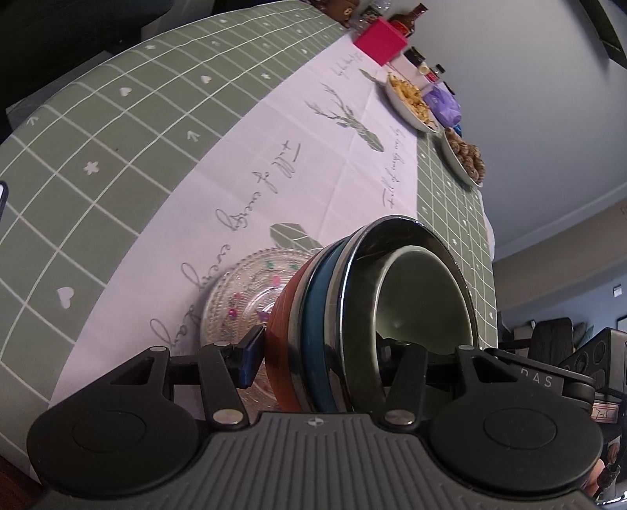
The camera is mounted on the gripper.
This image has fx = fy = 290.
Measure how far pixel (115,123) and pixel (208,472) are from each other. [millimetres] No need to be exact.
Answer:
282 millimetres
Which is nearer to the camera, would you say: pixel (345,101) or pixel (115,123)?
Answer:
pixel (115,123)
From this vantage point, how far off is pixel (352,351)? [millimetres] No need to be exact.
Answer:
104 millimetres
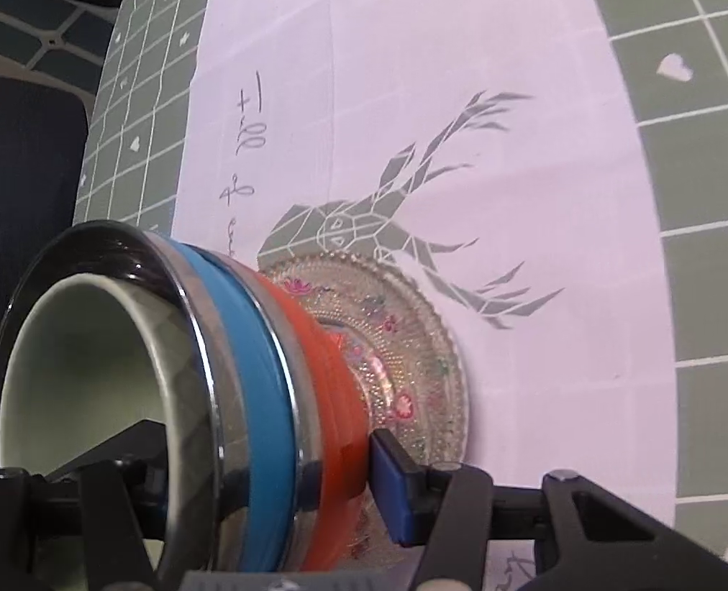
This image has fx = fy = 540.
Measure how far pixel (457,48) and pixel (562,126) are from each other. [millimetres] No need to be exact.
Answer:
74 millimetres
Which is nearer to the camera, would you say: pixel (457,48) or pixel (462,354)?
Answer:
pixel (462,354)
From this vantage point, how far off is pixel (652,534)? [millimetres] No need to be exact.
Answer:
68 millimetres
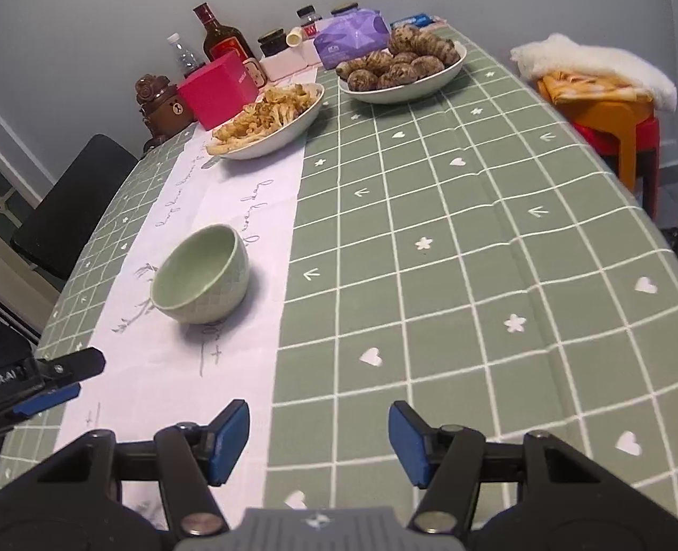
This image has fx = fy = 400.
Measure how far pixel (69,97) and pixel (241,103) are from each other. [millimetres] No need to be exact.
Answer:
605 millimetres
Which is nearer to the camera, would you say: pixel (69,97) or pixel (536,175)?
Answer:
pixel (536,175)
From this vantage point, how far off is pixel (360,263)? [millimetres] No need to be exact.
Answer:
323 millimetres
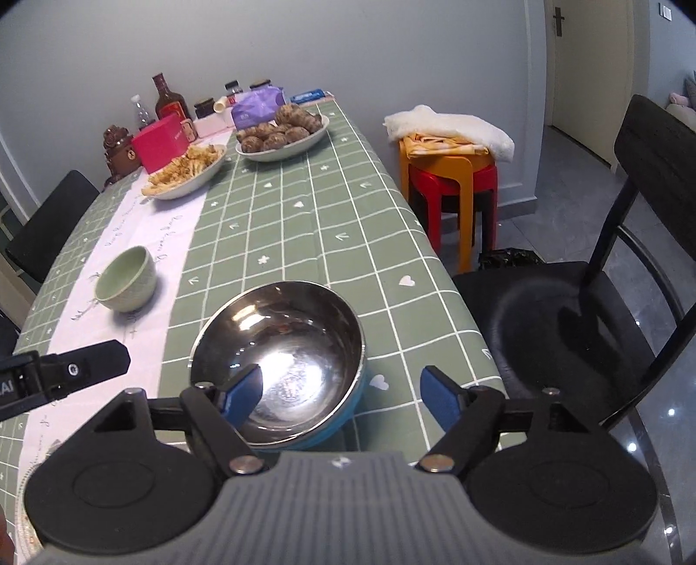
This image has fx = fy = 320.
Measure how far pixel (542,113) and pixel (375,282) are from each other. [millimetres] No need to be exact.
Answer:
1270 millimetres
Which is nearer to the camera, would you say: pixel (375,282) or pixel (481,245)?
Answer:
pixel (375,282)
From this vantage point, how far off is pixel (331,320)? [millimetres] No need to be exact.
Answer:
236 millimetres
